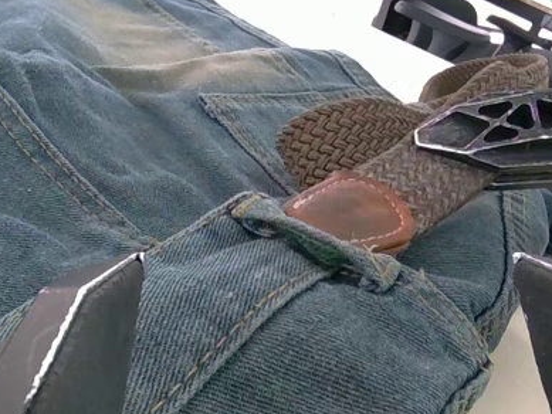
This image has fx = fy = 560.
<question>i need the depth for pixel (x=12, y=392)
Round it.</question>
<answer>about 6 cm</answer>
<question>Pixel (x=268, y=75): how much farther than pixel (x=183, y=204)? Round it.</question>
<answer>about 13 cm</answer>
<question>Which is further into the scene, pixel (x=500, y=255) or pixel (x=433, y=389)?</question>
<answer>pixel (x=500, y=255)</answer>
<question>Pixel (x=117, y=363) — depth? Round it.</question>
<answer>about 8 cm</answer>
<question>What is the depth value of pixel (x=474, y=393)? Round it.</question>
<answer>about 15 cm</answer>
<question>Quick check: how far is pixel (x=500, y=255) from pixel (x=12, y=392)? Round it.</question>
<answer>about 18 cm</answer>
